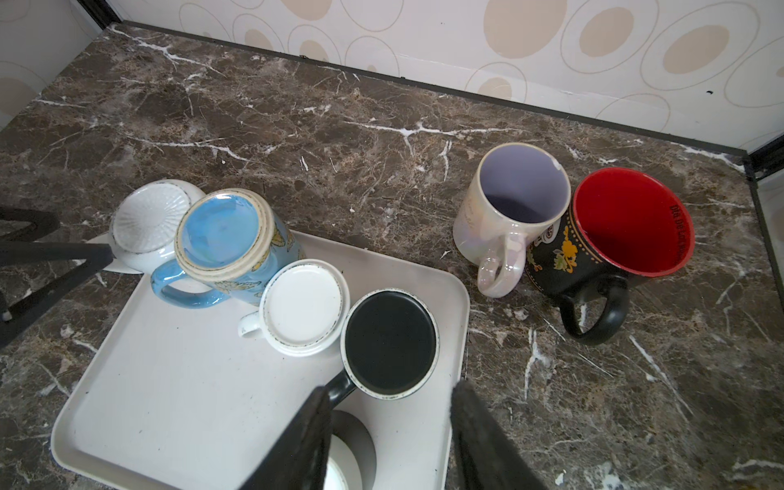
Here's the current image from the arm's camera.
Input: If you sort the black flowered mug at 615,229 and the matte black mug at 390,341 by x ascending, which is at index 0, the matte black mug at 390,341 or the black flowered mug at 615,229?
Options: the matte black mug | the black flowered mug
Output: the matte black mug
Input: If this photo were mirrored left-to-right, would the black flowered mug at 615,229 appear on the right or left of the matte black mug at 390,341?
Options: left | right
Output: left
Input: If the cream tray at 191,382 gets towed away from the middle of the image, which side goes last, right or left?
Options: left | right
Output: right
